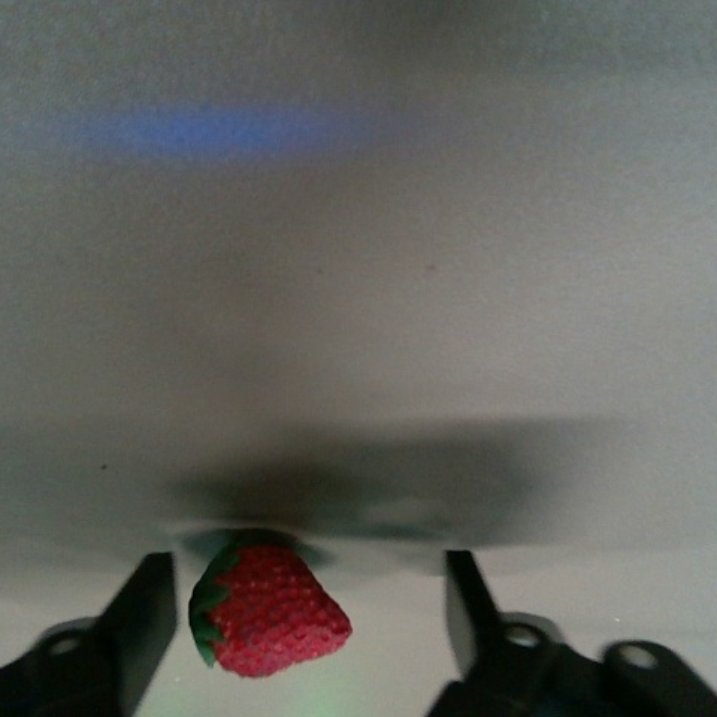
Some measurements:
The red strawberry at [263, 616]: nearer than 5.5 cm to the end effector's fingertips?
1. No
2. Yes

2.

